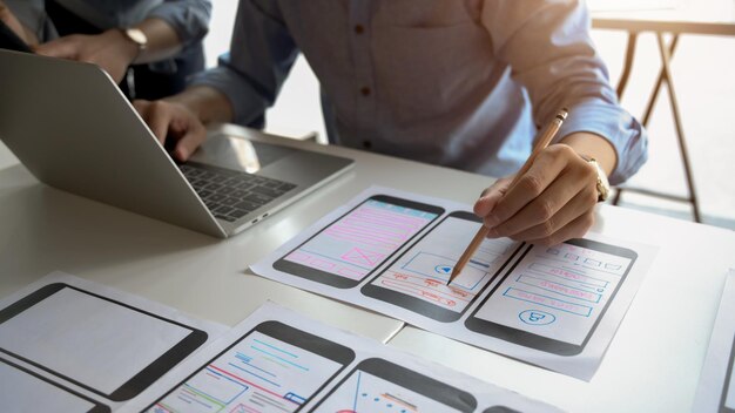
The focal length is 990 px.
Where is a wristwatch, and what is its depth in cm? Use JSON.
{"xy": [600, 178], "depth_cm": 82.3}
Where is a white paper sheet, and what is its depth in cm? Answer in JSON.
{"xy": [487, 285], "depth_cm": 77.5}
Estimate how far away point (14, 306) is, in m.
0.778
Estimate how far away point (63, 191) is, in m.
0.982
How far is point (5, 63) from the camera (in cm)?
83.8
